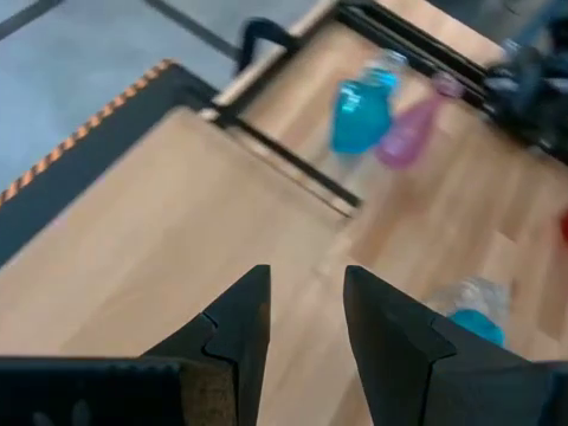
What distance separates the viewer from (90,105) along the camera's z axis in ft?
4.88

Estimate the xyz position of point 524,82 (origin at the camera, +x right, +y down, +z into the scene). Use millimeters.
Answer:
(279, -152, 446)

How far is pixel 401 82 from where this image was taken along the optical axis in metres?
0.66

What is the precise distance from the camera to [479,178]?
609mm

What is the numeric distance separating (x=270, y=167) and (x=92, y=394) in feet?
1.11

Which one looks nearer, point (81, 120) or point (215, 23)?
point (81, 120)

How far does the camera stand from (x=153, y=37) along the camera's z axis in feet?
5.60

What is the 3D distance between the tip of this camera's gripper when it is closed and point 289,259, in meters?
0.23

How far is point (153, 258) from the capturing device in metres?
0.31

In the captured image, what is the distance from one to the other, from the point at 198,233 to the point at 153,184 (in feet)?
0.20

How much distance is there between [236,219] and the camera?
341mm

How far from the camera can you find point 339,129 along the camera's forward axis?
0.52 m

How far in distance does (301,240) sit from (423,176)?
0.32 metres

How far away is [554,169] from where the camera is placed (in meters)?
0.65

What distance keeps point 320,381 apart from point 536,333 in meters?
0.31

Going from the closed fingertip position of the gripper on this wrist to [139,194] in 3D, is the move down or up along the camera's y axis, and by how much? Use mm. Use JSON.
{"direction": "up", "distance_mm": 36}

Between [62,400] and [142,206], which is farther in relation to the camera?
[142,206]

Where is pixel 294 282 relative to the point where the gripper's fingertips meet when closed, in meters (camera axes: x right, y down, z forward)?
(0.000, 0.039, 0.218)

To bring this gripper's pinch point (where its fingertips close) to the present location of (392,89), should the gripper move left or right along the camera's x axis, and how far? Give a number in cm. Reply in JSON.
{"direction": "right", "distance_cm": 12.8}

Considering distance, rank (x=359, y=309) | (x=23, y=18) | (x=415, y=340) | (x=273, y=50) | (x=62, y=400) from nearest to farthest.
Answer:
(x=62, y=400) → (x=415, y=340) → (x=359, y=309) → (x=273, y=50) → (x=23, y=18)

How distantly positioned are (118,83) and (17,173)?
1.745 ft

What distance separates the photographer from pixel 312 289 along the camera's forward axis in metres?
0.48

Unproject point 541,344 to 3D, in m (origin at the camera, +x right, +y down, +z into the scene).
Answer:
(0.342, 0.176, 0.509)

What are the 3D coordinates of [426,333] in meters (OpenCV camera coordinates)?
(0.025, 0.021, 0.067)

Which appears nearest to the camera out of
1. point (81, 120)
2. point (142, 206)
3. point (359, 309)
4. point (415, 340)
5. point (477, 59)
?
point (415, 340)

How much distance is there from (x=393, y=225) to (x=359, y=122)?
0.15 metres
